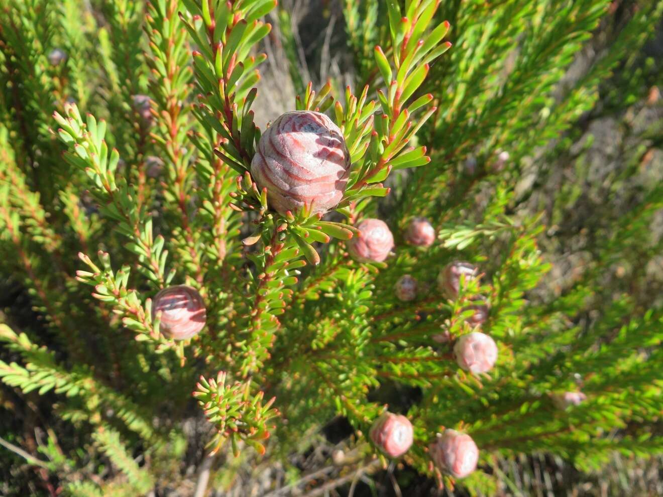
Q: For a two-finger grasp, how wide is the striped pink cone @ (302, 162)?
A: 1.9 centimeters
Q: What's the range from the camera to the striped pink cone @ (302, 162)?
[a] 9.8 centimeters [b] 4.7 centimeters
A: a
